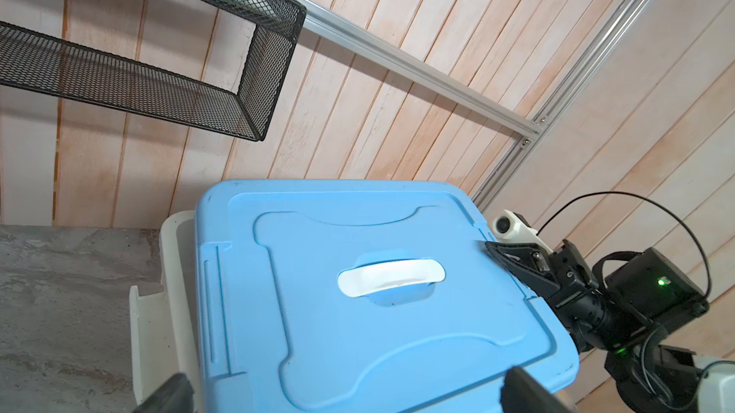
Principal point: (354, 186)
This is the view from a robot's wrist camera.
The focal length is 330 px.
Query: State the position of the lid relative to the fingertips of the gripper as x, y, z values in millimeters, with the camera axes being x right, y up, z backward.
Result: [18, -42, -173]
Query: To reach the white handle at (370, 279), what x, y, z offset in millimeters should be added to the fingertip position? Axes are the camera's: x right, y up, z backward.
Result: [23, -16, -202]
